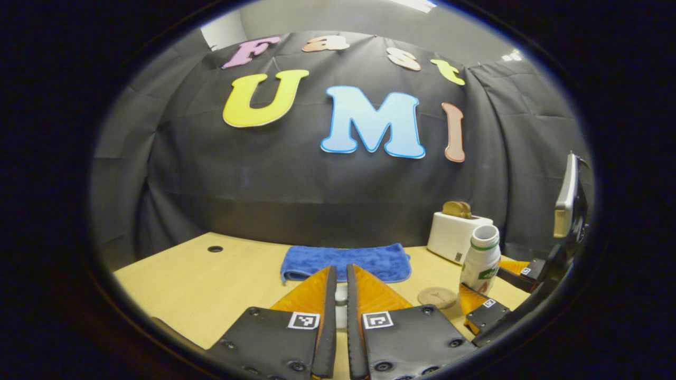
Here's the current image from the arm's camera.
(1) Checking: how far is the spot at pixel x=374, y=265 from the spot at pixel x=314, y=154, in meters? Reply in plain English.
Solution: From the spot at pixel x=374, y=265 to the spot at pixel x=314, y=154 it is 0.459 m.
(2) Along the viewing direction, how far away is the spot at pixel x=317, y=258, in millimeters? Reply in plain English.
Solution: Seen from the camera, the spot at pixel x=317, y=258 lies at a depth of 463 mm.
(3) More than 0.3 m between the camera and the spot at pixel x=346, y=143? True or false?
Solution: true
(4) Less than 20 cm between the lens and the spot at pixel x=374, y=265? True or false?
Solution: false
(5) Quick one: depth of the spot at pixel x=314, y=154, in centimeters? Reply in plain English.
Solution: Measured from the camera, the spot at pixel x=314, y=154 is 58.9 cm away.
